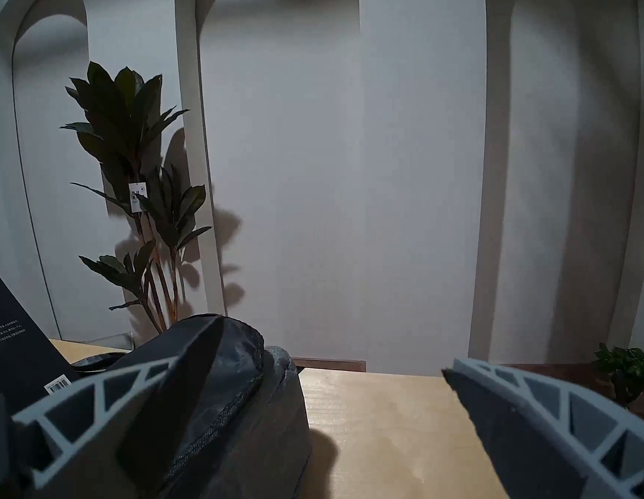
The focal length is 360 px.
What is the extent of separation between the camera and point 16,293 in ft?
6.62

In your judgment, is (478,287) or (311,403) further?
(478,287)

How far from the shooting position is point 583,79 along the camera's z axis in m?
1.42

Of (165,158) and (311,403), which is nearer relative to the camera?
(311,403)

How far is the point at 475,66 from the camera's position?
1.33m

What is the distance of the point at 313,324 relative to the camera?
1.96m

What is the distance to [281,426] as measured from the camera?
0.36 meters

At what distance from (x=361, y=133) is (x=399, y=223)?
18.32 inches

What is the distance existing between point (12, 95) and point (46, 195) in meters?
0.65

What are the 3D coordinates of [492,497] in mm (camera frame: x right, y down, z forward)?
(191, 278, 359)

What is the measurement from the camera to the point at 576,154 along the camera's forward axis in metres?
1.51

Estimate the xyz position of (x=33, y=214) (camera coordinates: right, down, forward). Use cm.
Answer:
(-180.7, -22.2, 207.3)

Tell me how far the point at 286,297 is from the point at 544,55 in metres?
1.69

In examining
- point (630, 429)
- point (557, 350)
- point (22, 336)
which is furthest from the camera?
point (557, 350)

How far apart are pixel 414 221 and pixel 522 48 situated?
0.91m

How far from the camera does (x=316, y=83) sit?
5.356 ft

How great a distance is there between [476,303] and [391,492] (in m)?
1.56

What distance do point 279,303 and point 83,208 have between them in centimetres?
126.8

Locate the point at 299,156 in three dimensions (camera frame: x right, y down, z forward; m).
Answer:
(-0.111, -0.449, 1.736)

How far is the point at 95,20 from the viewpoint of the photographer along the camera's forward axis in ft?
4.98

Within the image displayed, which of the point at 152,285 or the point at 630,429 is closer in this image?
the point at 630,429

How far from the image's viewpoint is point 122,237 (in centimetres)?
179.4

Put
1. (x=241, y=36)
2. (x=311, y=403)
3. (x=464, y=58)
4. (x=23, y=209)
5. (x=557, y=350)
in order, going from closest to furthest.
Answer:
1. (x=311, y=403)
2. (x=464, y=58)
3. (x=241, y=36)
4. (x=557, y=350)
5. (x=23, y=209)
